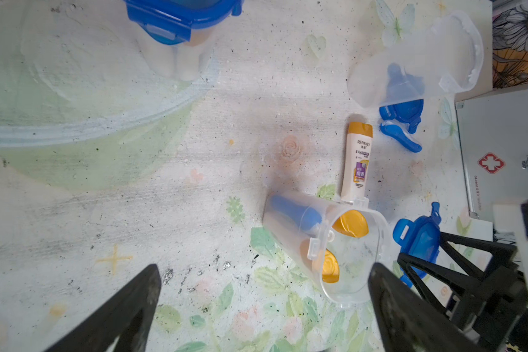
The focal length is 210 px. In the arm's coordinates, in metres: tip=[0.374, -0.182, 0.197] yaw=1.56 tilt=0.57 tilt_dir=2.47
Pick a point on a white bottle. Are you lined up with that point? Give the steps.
White bottle: at (360, 131)
Where the gripper would land: (213, 196)
Error right in the picture: about 0.225 m
Error up in the picture: about 0.082 m
Picture right, in the arm's axes = (cos(yaw), sin(yaw)) = (cos(1.56), sin(1.56)) = (0.011, 1.000)
Picture up, in the arm's axes = (-sin(yaw), cos(yaw)) = (-1.000, 0.011)
Move = error right * picture right + error up * picture up = 0.225 * (0.011, 1.000) + 0.082 * (-1.000, 0.011) = (-0.080, 0.226) m
New position = tip + move = (0.374, -0.182) + (-0.080, 0.226) = (0.294, 0.044) m
Distance to move = sqrt((-0.080)^2 + 0.226^2) = 0.240 m
Lined up (within 0.02 m)? 0.240 >= 0.02, so no
